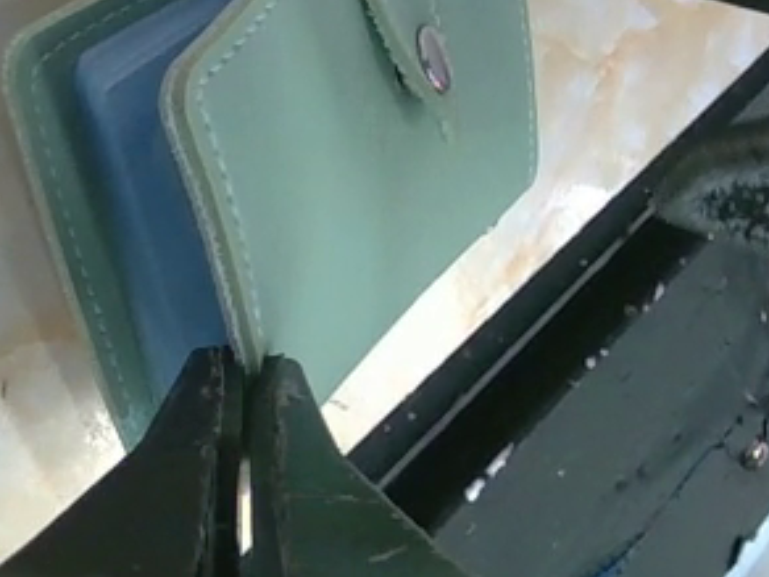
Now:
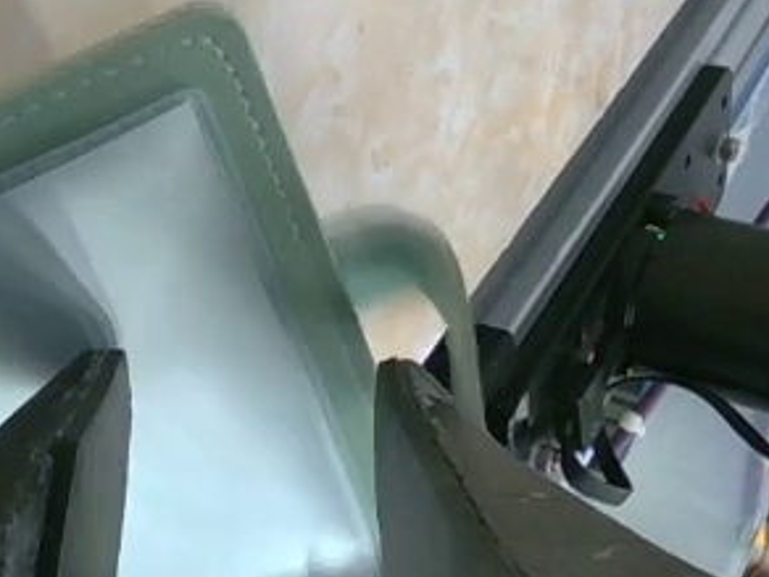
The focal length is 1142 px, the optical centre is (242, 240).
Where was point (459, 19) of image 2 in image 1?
out of view
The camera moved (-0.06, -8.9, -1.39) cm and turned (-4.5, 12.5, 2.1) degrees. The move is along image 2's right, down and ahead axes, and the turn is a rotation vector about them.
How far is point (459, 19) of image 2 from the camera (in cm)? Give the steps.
Same point in image 1: out of view, so can't triangulate
Depth by eye: about 27.3 cm
